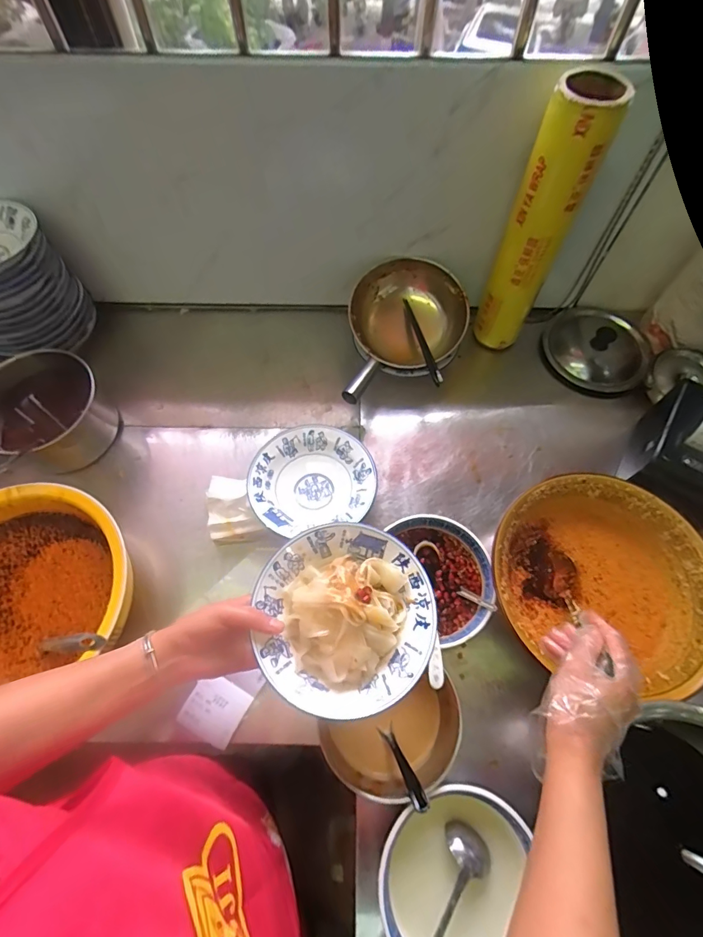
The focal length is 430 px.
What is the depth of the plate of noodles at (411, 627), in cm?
46.6
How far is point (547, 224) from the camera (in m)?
0.64
